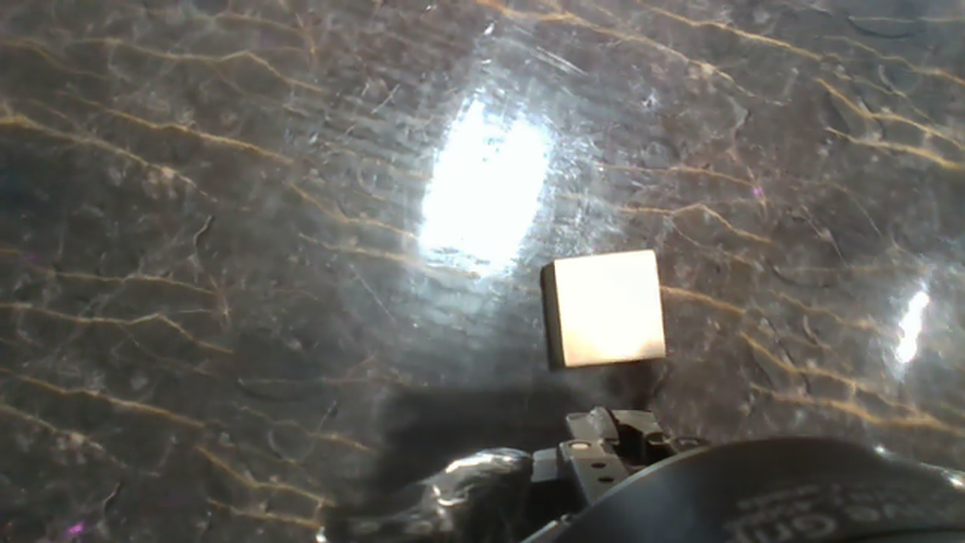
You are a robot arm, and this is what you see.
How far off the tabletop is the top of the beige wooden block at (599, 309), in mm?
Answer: 51
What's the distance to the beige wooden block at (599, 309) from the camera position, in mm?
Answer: 324
